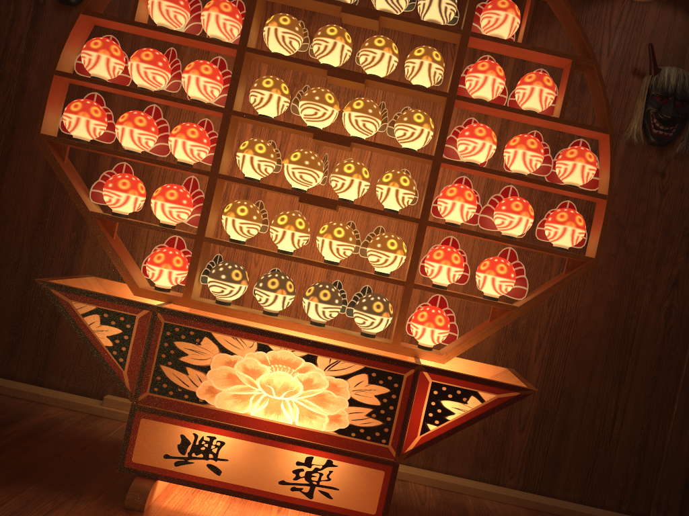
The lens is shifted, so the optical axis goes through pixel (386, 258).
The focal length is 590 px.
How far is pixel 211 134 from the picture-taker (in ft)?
6.99

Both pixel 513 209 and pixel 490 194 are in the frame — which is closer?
pixel 513 209

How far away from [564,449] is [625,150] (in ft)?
4.50

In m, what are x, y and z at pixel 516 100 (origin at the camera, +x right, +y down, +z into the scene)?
(0.46, -0.56, 2.10)

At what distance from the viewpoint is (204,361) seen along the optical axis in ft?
6.23

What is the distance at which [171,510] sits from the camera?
188 cm

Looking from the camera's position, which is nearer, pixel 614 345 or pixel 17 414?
pixel 17 414

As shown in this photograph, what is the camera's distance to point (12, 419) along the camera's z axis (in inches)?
90.5

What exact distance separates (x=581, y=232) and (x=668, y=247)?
87 cm

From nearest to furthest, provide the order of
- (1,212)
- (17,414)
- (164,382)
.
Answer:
(164,382) < (17,414) < (1,212)

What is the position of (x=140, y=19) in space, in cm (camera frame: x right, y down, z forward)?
(-85, -83, 205)

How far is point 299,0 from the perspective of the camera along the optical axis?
80.4 inches

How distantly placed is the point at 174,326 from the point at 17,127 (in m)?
1.44

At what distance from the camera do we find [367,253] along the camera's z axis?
6.77 feet

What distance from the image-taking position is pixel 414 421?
1.91m

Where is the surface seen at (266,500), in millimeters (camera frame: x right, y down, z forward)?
(-385, 780, 1907)

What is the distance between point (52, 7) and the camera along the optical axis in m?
2.62

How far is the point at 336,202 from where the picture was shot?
6.64 feet

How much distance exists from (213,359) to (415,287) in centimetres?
70

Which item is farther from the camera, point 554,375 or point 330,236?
point 554,375

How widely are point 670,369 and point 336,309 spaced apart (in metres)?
1.62

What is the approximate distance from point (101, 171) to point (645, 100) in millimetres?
2421

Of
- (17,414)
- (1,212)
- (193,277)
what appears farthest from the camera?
(1,212)
